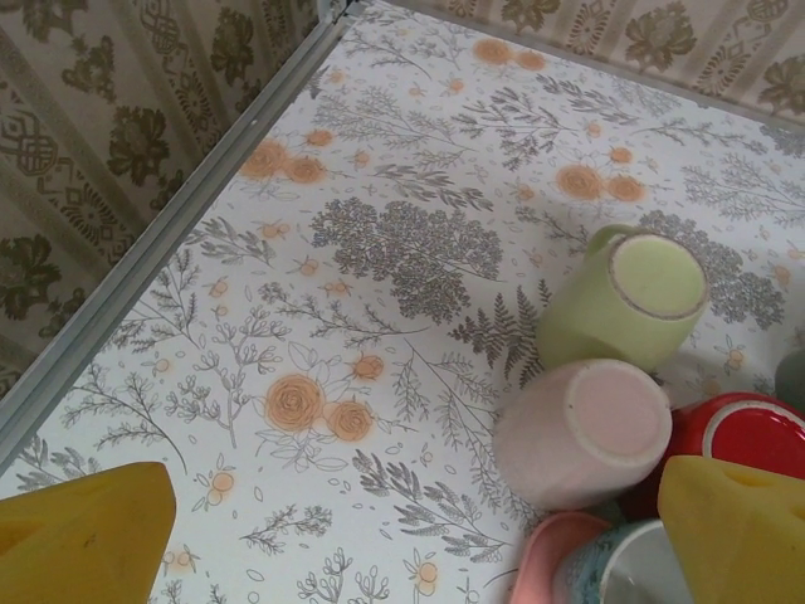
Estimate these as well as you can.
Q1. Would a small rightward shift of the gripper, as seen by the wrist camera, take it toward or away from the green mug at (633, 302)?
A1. Toward.

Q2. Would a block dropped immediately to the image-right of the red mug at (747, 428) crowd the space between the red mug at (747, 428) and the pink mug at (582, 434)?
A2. No.

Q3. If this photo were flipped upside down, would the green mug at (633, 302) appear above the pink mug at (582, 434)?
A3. No.

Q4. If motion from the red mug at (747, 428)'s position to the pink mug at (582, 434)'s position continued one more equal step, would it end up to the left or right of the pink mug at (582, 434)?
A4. Left.

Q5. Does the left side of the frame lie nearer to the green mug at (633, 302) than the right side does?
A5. No.

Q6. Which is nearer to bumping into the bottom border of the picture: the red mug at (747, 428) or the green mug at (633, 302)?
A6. The red mug.

